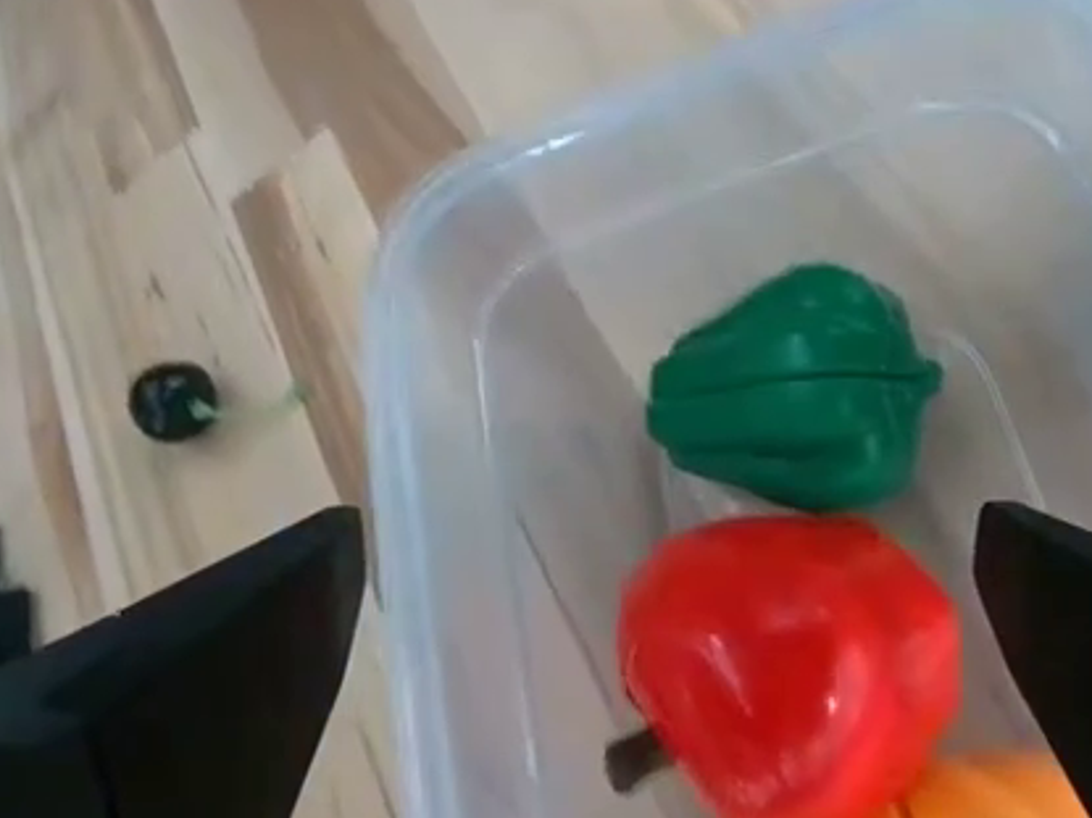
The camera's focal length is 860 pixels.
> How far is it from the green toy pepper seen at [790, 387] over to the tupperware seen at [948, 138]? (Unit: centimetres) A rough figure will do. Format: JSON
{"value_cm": 9}
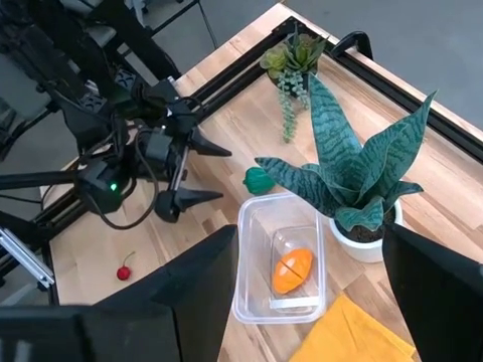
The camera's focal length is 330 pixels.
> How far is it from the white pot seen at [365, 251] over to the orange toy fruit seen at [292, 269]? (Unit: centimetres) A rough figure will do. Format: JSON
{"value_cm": 11}
